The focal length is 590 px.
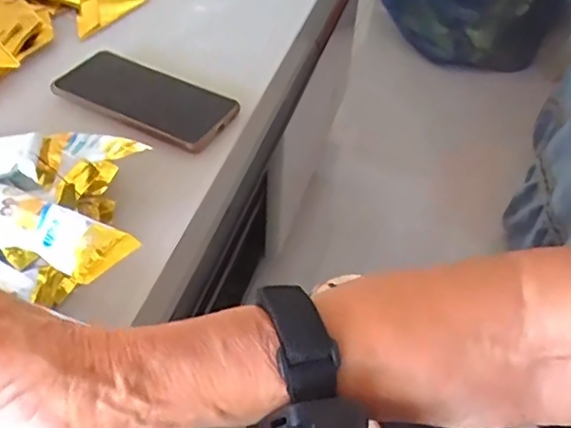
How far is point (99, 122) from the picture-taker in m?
0.53

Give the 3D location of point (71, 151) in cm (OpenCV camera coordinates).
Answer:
(-16.4, -4.8, 45.0)

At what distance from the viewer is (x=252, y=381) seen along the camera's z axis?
0.25 metres

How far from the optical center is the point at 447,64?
165.3 centimetres

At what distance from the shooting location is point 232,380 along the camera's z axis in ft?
0.83

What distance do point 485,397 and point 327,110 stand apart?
128.3cm

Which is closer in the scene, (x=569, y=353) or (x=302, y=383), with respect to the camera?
(x=302, y=383)

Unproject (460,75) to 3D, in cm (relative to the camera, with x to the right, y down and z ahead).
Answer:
(49.8, -39.4, 166.5)

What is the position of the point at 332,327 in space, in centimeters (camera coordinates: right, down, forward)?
(2.2, 5.2, 26.9)

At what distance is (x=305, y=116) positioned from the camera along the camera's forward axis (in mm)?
1537

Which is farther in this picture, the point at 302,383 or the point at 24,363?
the point at 302,383

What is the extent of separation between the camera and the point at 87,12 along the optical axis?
0.69 m

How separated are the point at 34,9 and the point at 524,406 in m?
0.62

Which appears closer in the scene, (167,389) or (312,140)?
(167,389)

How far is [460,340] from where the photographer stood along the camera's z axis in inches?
11.16

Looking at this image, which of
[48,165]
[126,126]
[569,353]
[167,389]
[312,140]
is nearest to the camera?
[167,389]

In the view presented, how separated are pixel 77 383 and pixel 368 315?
131 millimetres

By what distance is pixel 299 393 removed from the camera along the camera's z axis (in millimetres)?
253

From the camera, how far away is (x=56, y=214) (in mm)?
368

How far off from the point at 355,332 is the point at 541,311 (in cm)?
9.6

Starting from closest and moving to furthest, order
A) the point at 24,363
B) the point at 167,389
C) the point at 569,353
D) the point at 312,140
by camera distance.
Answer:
the point at 24,363 < the point at 167,389 < the point at 569,353 < the point at 312,140

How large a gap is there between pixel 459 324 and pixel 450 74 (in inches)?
59.87

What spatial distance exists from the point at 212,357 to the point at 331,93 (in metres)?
1.30
